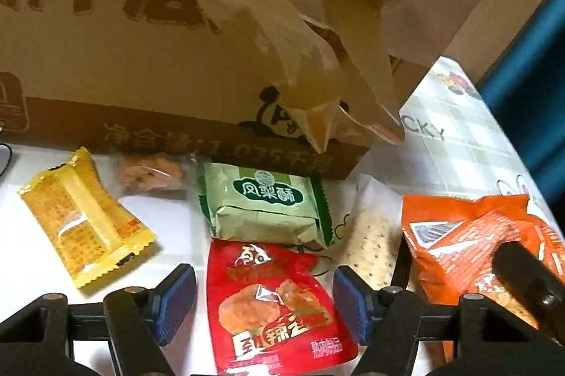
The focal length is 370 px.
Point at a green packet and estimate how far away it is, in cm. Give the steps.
Pixel: (266, 207)
Opposite edges: (200, 198), (329, 214)
Size in pixels = sqrt((329 - 200)^2 + (214 - 198)^2) = 130 px
Physical size ≈ 6.8 cm
Distance = focal length * physical size / size in pixels = 370 * 6.8 / 130 = 19.4 cm
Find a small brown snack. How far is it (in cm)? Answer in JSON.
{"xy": [149, 174], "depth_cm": 17.8}
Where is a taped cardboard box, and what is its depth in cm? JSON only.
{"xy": [122, 57], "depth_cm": 13.0}
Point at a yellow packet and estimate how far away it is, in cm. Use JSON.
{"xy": [87, 222], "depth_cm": 15.0}
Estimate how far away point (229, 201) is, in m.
0.173
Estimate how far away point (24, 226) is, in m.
0.143
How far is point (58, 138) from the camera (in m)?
0.161
